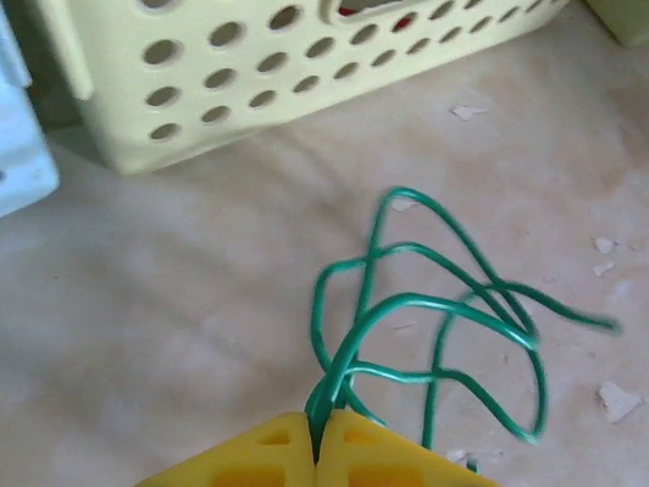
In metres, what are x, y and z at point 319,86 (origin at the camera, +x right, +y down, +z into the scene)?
(-0.002, -0.048, 0.149)

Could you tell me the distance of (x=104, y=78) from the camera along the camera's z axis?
0.096 meters

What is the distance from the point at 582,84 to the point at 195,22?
0.181 meters

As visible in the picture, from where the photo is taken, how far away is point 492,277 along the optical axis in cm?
16.3

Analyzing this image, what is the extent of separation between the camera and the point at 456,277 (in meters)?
0.160

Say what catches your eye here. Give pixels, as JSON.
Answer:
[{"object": "green cable", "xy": [417, 299]}]

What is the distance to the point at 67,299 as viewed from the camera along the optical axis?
0.412 ft

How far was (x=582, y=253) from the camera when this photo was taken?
177 millimetres

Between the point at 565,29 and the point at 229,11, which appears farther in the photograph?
the point at 565,29

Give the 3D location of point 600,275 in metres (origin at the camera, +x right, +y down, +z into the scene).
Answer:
(0.101, 0.012, 0.176)

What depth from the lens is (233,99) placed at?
0.130 m

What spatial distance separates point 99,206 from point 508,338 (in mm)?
133

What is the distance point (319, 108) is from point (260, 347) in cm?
8.2

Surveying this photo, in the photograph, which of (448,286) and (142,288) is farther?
(448,286)

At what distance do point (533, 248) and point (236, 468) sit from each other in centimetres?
13.9

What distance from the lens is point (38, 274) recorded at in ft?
0.413

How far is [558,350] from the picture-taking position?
160mm
